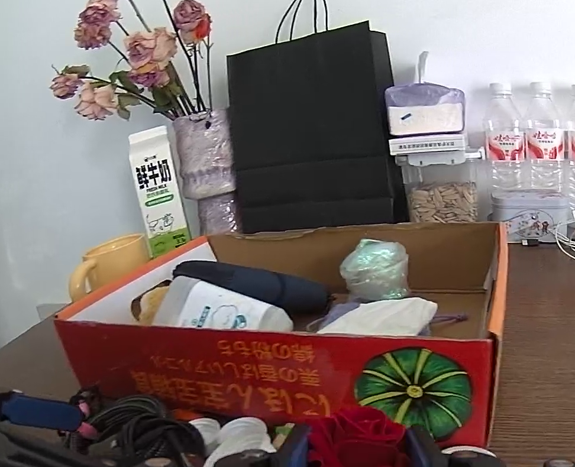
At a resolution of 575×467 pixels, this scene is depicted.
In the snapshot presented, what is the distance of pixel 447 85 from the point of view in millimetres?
649

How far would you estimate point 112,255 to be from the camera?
55.8 cm

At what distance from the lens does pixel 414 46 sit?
25.86 inches

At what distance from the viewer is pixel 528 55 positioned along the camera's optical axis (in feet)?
1.902

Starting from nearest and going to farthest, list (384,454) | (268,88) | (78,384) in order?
(384,454), (78,384), (268,88)

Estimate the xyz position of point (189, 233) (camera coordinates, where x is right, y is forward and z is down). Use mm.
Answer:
(-173, 769, -5)

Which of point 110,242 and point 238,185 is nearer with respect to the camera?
point 110,242

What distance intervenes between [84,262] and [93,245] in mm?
607

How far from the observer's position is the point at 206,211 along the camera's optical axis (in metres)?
0.780

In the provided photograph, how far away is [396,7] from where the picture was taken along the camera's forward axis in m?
0.652

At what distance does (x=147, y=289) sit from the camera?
0.421 m

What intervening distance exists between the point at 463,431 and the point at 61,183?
1.190 meters

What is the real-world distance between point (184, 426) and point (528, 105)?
62.8cm

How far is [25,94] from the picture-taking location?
110.1cm

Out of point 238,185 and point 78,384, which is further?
point 238,185

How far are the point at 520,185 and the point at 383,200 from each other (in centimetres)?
20.7

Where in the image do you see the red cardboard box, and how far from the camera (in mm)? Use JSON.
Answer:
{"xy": [264, 370], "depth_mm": 231}

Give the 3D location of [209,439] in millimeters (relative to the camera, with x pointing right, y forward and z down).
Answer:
(-49, 235, 117)
